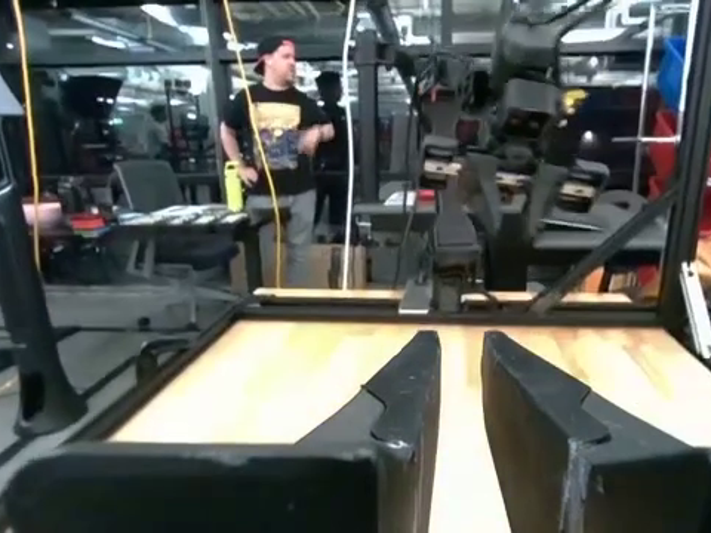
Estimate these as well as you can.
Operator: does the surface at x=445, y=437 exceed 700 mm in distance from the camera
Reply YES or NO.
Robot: NO.
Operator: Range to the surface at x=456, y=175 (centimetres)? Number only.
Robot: 46.9
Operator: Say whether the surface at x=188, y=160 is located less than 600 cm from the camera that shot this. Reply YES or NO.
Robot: YES.
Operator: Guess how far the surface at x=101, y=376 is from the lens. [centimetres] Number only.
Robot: 271.1
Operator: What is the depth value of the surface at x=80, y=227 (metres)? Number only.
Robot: 2.316
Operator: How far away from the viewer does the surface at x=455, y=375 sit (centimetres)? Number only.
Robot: 62.6
